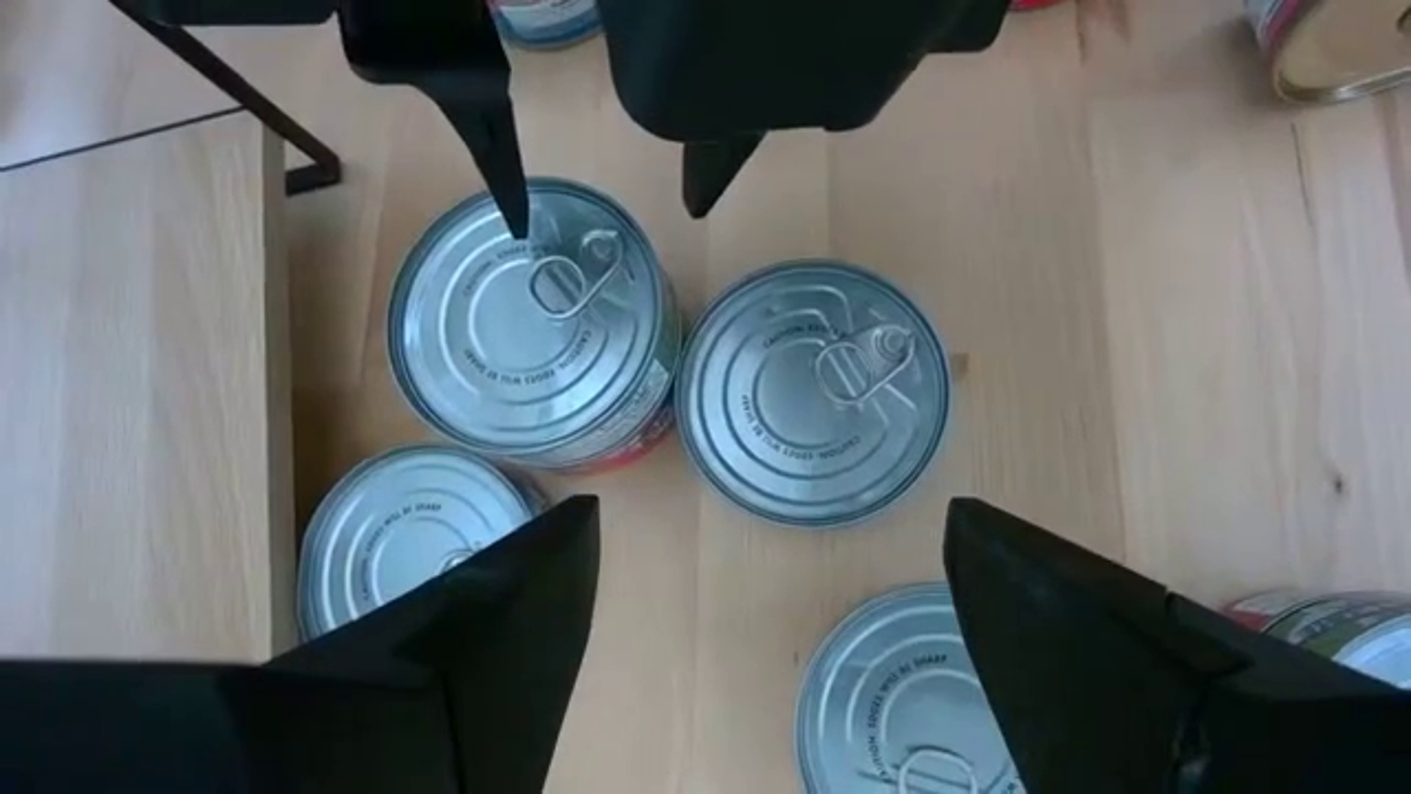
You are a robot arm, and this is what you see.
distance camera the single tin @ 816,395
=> 0.226 meters
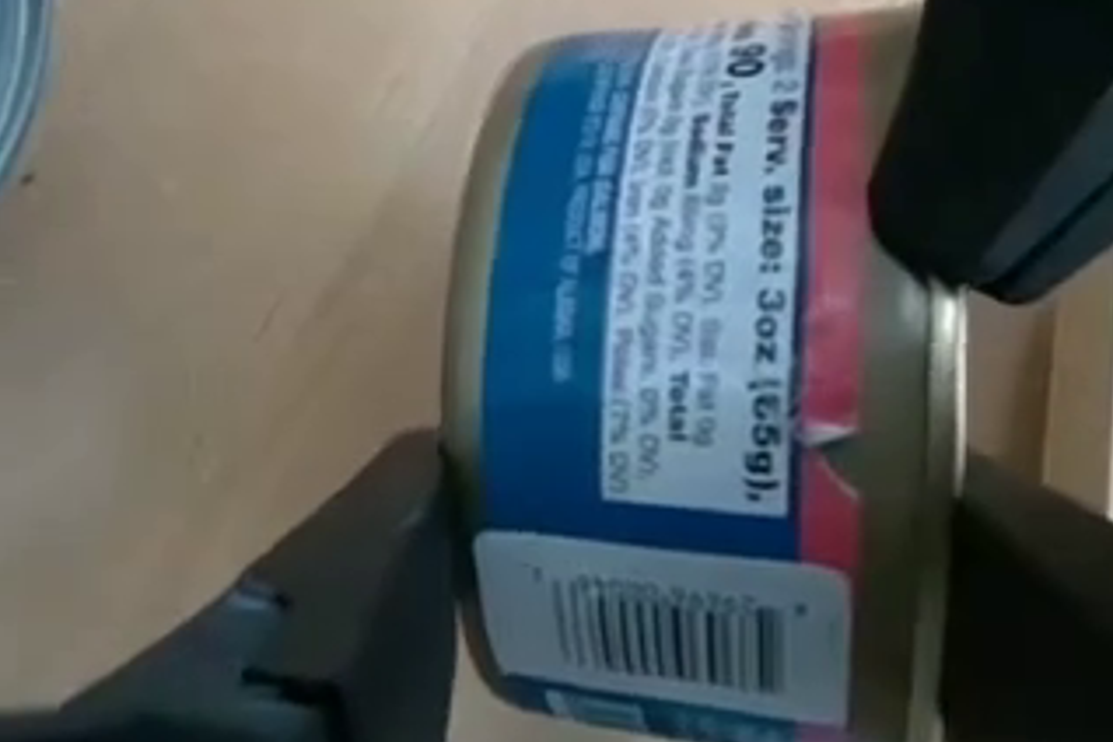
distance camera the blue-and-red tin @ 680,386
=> 0.092 meters
